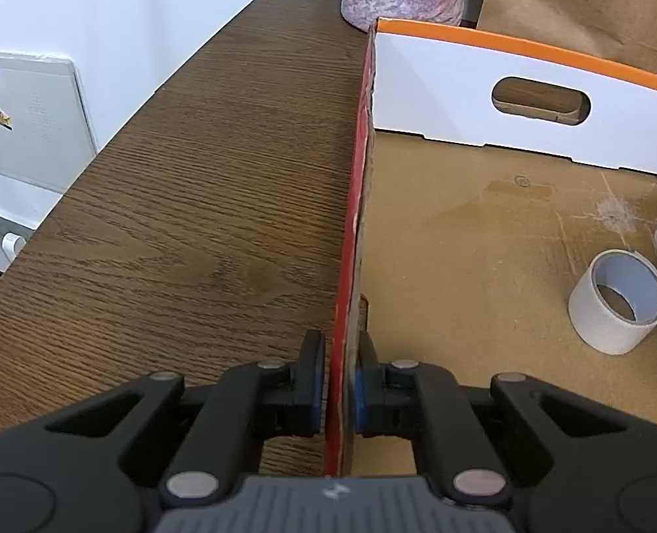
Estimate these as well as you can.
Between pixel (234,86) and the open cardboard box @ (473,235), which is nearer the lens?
That would be the open cardboard box @ (473,235).

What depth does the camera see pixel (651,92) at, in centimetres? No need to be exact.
I'd say 26 cm.

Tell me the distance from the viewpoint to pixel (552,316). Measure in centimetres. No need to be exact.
Close to 22 cm.

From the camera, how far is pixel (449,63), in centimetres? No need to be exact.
About 26 cm from the camera.

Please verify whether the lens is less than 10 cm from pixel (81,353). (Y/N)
N

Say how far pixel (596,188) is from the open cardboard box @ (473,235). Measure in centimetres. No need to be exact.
The distance is about 11 cm.

